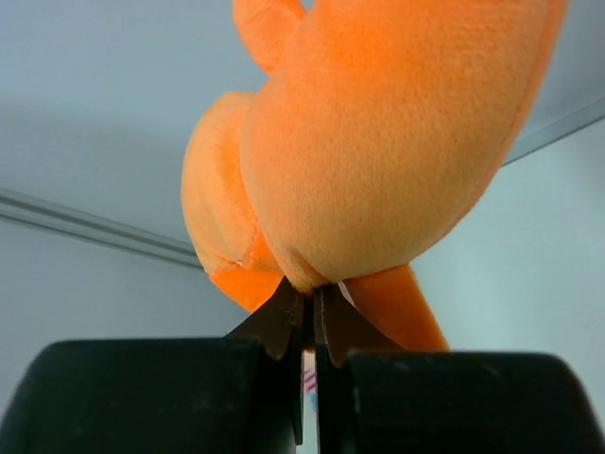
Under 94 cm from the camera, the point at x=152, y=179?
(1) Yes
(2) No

1

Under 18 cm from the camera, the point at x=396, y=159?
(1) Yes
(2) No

1

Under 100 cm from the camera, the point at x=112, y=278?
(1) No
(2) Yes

2

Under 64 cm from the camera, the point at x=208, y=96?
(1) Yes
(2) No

1

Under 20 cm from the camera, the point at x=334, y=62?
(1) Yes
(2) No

1

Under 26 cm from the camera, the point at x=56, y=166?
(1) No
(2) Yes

1

